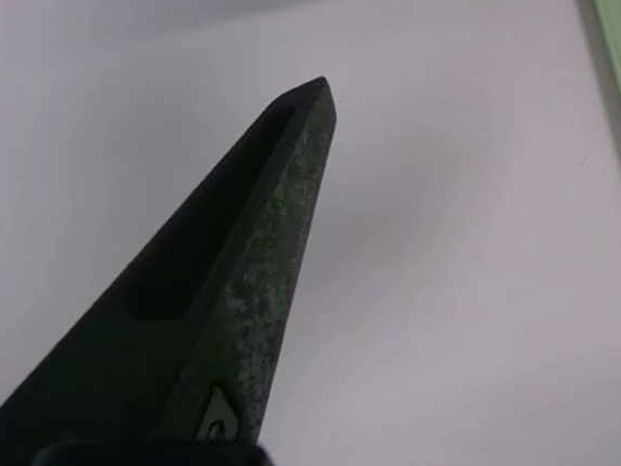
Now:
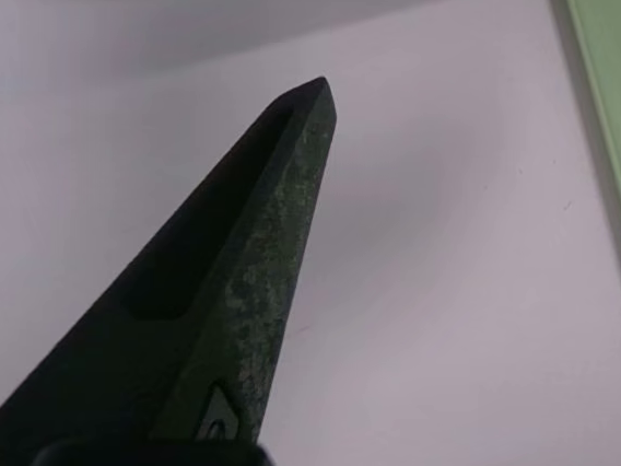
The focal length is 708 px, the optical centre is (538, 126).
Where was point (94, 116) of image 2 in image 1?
[124, 73]
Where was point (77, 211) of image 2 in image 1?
[106, 163]
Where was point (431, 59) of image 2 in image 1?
[452, 20]
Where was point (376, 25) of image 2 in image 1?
out of view
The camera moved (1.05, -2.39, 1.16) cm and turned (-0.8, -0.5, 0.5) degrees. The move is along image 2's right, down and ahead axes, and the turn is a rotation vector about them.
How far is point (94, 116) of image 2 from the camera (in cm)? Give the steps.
In image 1: (124, 73)
Lens distortion: small
Without the rotation = (124, 73) rotated by (0.8, 0.5, -0.5) degrees = (131, 67)
Shift in y = 67 - 116 = -49 px
Pixels from centre = 67 - 126 = -59 px
Depth = (focal length × move down - pixels from centre × move ahead) / shift = (708 × (-2.39) - (-59) × 1.16) / (-49) = (-1692.12 - (-68.44)) / (-49) = -1623.68 / (-49) = 33.1 cm
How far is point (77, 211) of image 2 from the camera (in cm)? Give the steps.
In image 1: (106, 163)
Lens distortion: too large to triangulate
Depth by eye ≈ 31.4 cm
